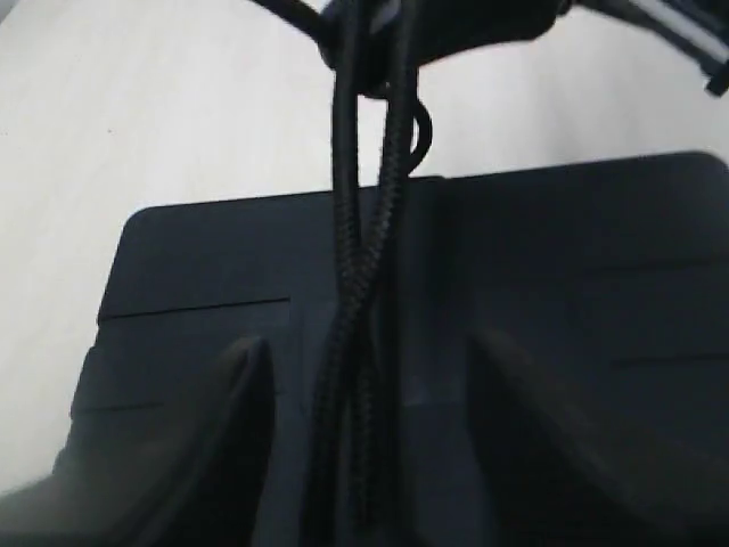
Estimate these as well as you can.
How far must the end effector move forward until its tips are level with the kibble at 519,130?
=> I don't see the kibble anywhere in the frame.
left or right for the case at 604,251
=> Confirmed: right.
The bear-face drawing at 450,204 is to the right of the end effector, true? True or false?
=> I don't see a bear-face drawing.
